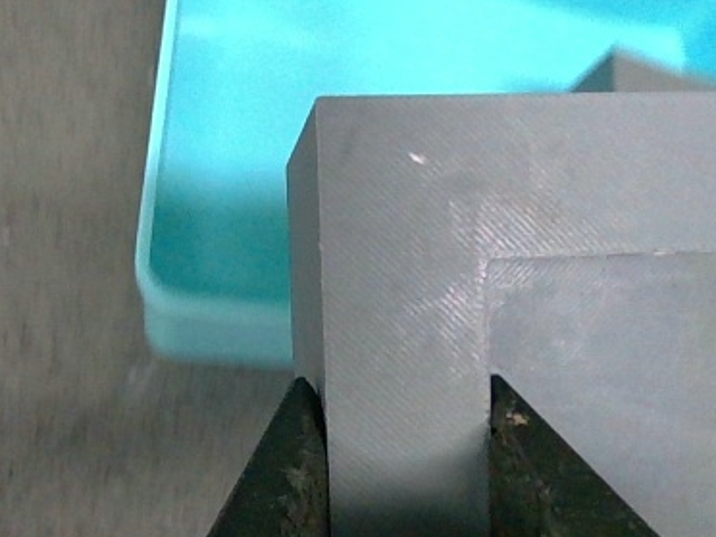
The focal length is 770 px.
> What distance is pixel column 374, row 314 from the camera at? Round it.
Approx. 9 centimetres
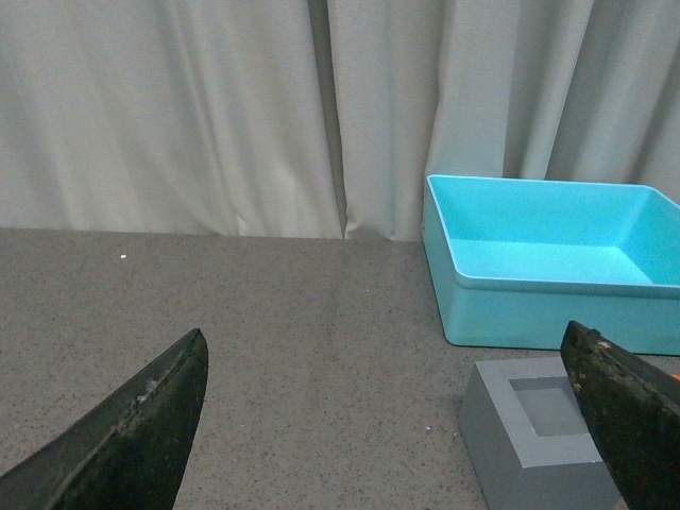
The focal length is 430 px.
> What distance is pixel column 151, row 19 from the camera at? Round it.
Approx. 50 centimetres
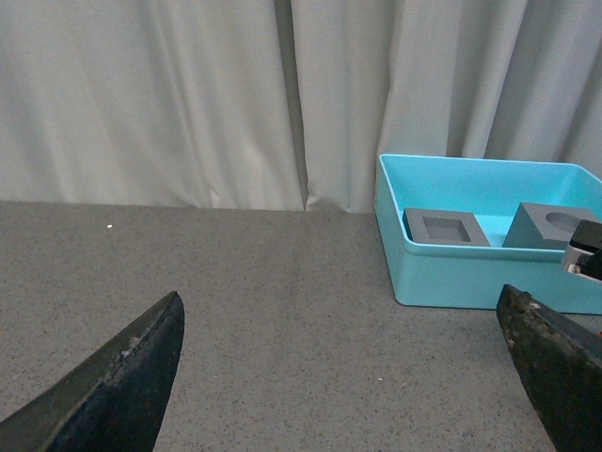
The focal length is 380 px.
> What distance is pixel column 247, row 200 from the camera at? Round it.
Approx. 65 centimetres
